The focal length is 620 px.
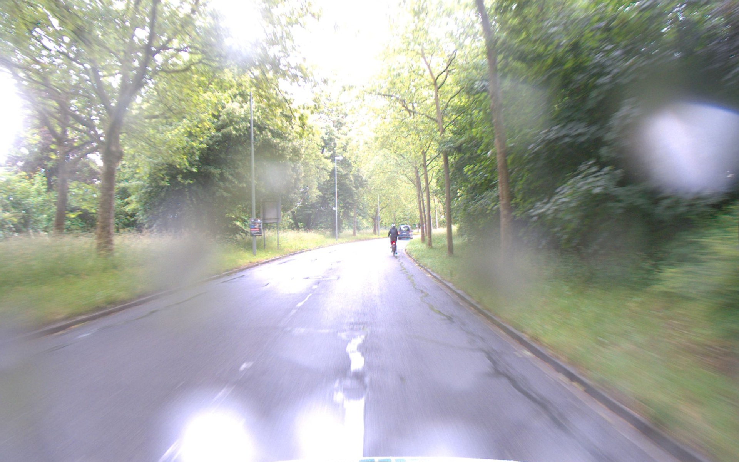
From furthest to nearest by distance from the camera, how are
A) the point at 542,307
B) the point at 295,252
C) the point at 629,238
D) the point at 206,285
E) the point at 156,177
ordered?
1. the point at 295,252
2. the point at 156,177
3. the point at 206,285
4. the point at 629,238
5. the point at 542,307

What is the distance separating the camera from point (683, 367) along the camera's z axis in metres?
5.86

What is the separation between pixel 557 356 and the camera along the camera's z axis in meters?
7.20

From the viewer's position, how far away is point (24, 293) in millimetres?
13548

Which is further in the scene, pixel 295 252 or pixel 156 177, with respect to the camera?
pixel 295 252

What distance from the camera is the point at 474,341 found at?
8762 millimetres

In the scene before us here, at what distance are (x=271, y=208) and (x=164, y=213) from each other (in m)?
6.41

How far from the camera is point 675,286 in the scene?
660cm

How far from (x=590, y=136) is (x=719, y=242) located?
871 cm

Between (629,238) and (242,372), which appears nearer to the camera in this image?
(242,372)

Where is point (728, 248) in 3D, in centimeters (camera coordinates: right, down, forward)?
(329, 19, 578)

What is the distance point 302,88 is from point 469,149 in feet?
29.6

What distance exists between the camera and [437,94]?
28068 mm

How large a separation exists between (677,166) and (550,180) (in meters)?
9.90

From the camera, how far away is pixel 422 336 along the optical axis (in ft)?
29.9

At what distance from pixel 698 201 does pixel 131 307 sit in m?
11.1

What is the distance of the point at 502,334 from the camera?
9.29 meters

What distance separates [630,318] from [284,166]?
30.9 metres

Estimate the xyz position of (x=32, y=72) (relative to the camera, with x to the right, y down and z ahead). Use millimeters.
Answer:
(-11239, -4821, 20391)

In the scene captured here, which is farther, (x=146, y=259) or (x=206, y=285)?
(x=146, y=259)

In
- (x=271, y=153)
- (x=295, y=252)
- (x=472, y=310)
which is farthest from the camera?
(x=295, y=252)

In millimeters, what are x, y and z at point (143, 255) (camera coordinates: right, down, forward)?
(-8590, 985, 23009)

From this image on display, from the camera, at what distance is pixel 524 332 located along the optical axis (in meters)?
8.82
